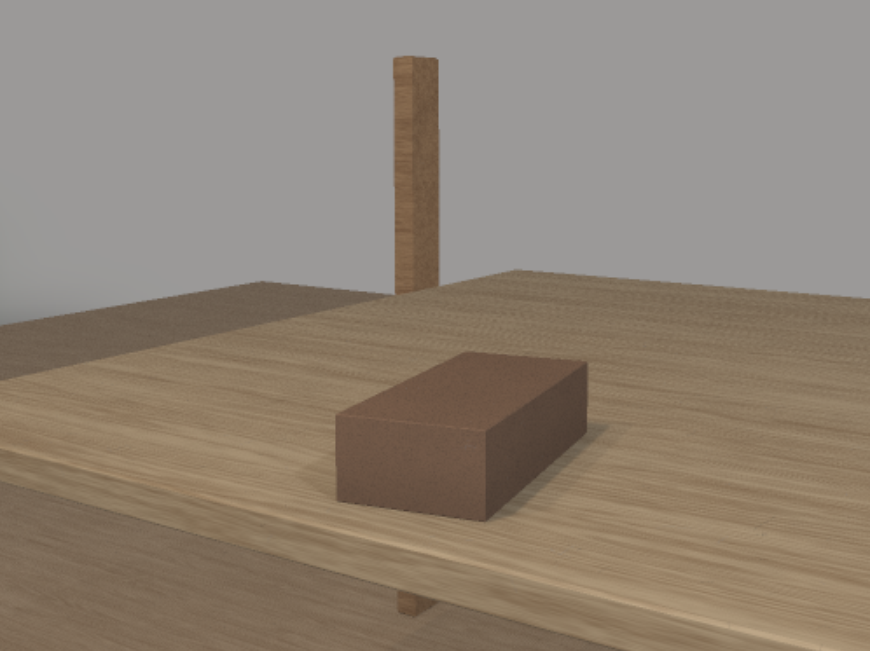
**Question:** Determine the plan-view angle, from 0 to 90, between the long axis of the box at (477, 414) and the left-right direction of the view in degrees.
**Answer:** 66

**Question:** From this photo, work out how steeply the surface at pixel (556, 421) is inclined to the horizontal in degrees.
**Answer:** 90

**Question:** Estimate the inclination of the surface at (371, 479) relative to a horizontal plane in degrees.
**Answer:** 90

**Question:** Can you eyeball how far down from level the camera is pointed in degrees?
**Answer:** 10

